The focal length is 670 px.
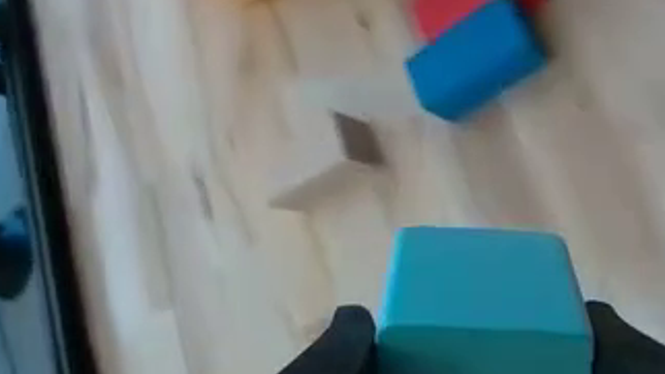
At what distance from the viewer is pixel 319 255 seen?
1.275ft

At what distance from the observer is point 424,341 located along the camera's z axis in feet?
0.29

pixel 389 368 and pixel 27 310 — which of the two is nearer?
pixel 389 368

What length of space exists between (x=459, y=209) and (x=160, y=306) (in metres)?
0.23

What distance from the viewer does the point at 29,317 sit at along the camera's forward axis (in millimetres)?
2164

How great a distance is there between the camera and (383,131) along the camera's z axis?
37.4 cm

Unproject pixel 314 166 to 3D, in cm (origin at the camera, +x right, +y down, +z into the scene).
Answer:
(-0.8, -1.1, 36.2)

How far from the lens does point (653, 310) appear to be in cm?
27.0

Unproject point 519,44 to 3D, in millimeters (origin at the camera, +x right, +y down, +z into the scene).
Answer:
(85, -64, 298)

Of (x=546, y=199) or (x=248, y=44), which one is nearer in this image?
(x=546, y=199)

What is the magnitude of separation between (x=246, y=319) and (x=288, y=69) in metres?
0.16

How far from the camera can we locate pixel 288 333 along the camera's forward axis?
1.293 ft

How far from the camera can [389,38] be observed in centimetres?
38.1

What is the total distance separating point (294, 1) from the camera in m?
0.43

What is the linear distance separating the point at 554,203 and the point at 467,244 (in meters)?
0.21

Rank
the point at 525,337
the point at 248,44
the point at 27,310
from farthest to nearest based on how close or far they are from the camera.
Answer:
the point at 27,310 > the point at 248,44 > the point at 525,337

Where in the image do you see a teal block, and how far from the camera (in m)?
(482, 360), 0.087 m

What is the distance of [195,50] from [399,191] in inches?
8.01
